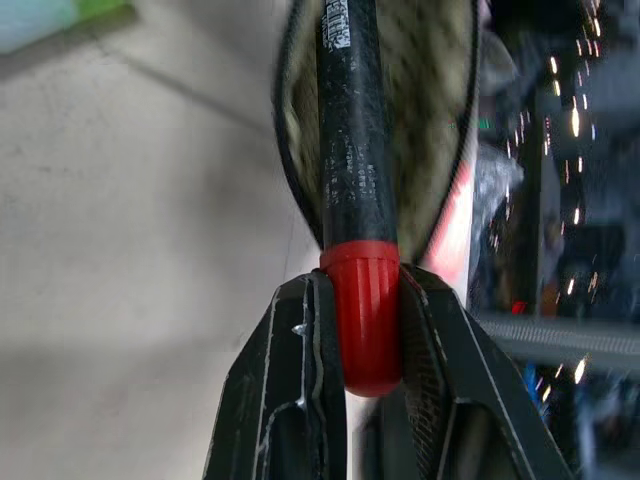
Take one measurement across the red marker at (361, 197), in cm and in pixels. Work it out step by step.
True span ≈ 1.8 cm
Edge pixels: (323, 198), (394, 197)
Span in pixels = √((394 − 323)² + (198 − 197)²) = 71 px
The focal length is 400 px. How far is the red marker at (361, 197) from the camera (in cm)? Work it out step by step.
Depth = focal length × true span / span in pixels = 400 × 1.8 / 71 = 10.1 cm
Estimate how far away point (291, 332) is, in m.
0.070
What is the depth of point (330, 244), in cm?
9.6
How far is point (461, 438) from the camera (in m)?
0.061
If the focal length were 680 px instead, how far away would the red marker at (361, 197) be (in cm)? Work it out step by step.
Depth = focal length × true span / span in pixels = 680 × 1.8 / 71 = 17.2 cm
